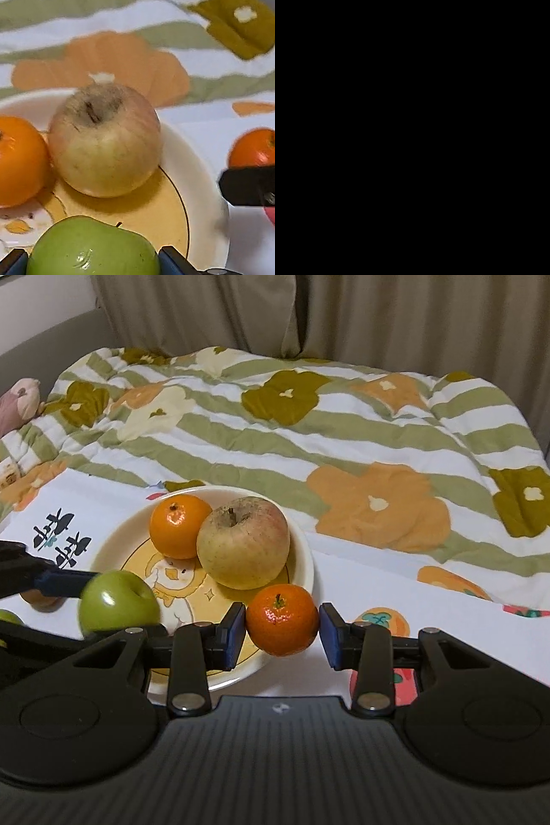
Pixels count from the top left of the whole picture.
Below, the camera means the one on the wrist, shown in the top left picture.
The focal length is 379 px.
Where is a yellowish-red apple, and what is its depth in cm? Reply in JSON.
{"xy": [105, 144], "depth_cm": 20.9}
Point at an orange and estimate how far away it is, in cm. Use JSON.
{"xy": [1, 167], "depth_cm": 22.0}
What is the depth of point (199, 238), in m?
0.222
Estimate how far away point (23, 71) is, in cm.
60.5
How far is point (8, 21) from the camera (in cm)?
66.9
